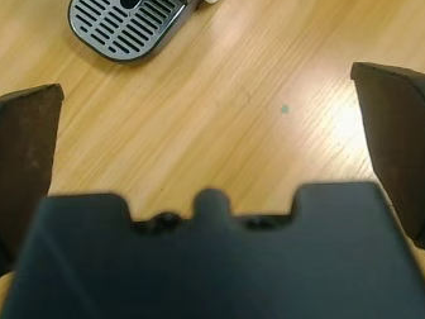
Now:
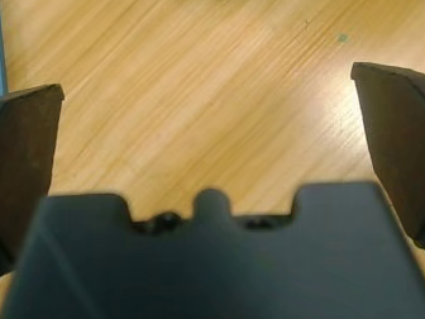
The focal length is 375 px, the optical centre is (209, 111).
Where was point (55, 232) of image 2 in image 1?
on the gripper
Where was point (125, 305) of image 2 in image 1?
on the gripper
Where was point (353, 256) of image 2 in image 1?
on the gripper
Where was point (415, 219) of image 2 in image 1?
on the gripper
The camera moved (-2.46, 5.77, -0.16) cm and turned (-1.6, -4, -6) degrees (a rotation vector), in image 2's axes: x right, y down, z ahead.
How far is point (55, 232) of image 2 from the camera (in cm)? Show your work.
In image 1: it moves with the camera, so can't triangulate
Estimated depth ≈ 5.3 cm
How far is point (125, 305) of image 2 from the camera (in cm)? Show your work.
In image 1: it moves with the camera, so can't triangulate
Estimated depth ≈ 4.4 cm
